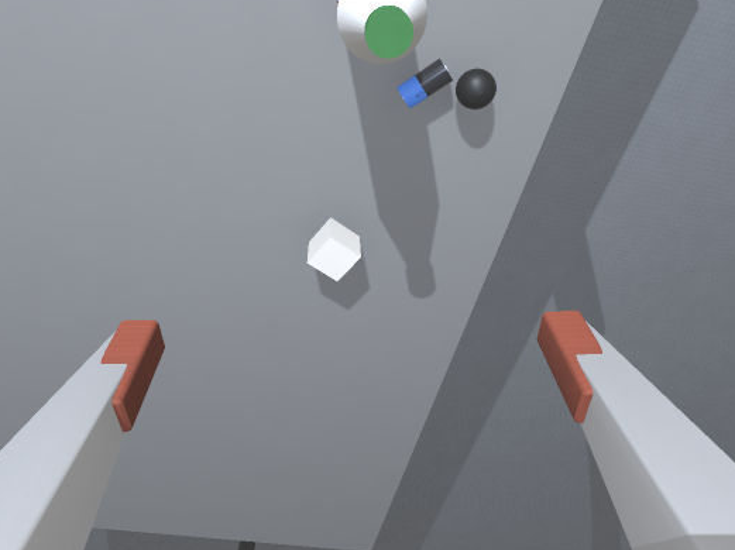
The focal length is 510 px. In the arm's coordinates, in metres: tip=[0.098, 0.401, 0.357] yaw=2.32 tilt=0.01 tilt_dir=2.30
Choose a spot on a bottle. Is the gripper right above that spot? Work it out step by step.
Bottle: at (385, 21)
Going straight down, the gripper lands at: (340, 23)
Error right in the image ≈ 0.027 m
Error up in the image ≈ 0.009 m
Image right, in the arm's axes = (cos(yaw), sin(yaw)) = (cos(2.32), sin(2.32)) = (-0.681, 0.732)
Image up, in the arm's axes = (-sin(yaw), cos(yaw)) = (-0.732, -0.681)
Move = error right × image right + error up × image up = 0.027 × (-0.681, 0.732) + 0.009 × (-0.732, -0.681) = (-0.025, 0.014) m
Goal = tip + move = (0.098, 0.401) + (-0.025, 0.014) = (0.073, 0.415) m
Length of the move = √((-0.025)² + 0.014²) = 0.029 m
Lined up (within 0.02 m)? 0.029 ≥ 0.02, so no
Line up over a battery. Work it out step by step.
Battery: at (425, 83)
Going straight down, the gripper lands at: (340, 23)
Error right in the image ≈ 0.083 m
Error up in the image ≈ -0.077 m
Image right, in the arm's axes = (cos(yaw), sin(yaw)) = (cos(2.32), sin(2.32)) = (-0.681, 0.732)
Image up, in the arm's axes = (-sin(yaw), cos(yaw)) = (-0.732, -0.681)
Move = error right × image right + error up × image up = 0.083 × (-0.681, 0.732) + (-0.077) × (-0.732, -0.681) = (0.000, 0.113) m
Goal = tip + move = (0.098, 0.401) + (0.000, 0.113) = (0.098, 0.514) m
Length of the move = √(0.000² + 0.113²) = 0.113 m
Lined up before the move (within 0.02 m)? 0.113 ≥ 0.02, so no
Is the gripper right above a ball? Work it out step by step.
Ball: at (476, 89)
Going straight down, the gripper lands at: (340, 23)
Error right in the image ≈ 0.130 m
Error up in the image ≈ -0.080 m
Image right, in the arm's axes = (cos(yaw), sin(yaw)) = (cos(2.32), sin(2.32)) = (-0.681, 0.732)
Image up, in the arm's axes = (-sin(yaw), cos(yaw)) = (-0.732, -0.681)
Move = error right × image right + error up × image up = 0.130 × (-0.681, 0.732) + (-0.080) × (-0.732, -0.681) = (-0.030, 0.150) m
Goal = tip + move = (0.098, 0.401) + (-0.030, 0.150) = (0.068, 0.551) m
Length of the move = √((-0.030)² + 0.150²) = 0.153 m
Lined up (within 0.02 m)? 0.153 ≥ 0.02, so no
